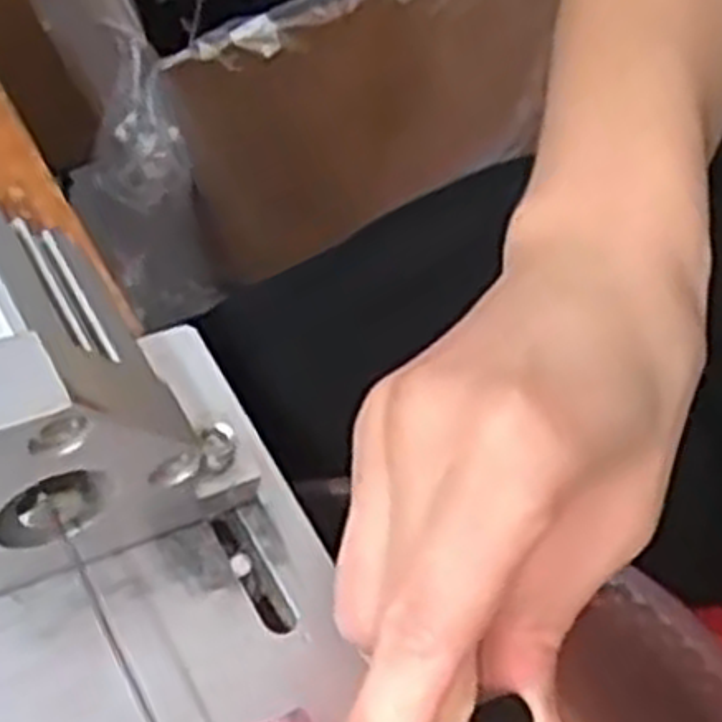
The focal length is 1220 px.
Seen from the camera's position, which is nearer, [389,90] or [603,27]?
[603,27]

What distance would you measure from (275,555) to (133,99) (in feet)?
1.747

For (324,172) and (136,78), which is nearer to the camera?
(136,78)

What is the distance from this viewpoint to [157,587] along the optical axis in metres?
0.285

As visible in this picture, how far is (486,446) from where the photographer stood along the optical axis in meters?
0.227

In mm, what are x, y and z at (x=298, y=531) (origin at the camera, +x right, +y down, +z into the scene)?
(-16, 43, 304)

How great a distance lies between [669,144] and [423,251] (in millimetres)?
234

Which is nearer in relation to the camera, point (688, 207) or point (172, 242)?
point (688, 207)

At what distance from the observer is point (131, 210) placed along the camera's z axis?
774mm

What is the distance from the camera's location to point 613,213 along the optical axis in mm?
288

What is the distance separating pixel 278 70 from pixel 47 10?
22.5 centimetres

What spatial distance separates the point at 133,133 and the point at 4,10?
0.372m

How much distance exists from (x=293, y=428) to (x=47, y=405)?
0.984 feet

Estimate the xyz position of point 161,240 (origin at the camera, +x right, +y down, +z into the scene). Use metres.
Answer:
(-0.134, -0.081, 0.820)

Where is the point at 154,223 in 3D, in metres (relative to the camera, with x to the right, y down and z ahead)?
(-0.133, -0.088, 0.790)

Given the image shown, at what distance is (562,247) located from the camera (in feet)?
0.927

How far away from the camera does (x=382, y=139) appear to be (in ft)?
2.873

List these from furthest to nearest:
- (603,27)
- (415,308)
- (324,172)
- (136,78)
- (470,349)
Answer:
(324,172) > (136,78) > (415,308) > (603,27) > (470,349)

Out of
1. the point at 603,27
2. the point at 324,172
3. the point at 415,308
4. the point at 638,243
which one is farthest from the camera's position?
the point at 324,172

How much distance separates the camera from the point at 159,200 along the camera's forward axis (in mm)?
775

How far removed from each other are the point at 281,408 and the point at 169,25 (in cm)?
54.2

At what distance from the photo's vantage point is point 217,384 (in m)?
0.322

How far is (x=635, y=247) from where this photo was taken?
279 millimetres
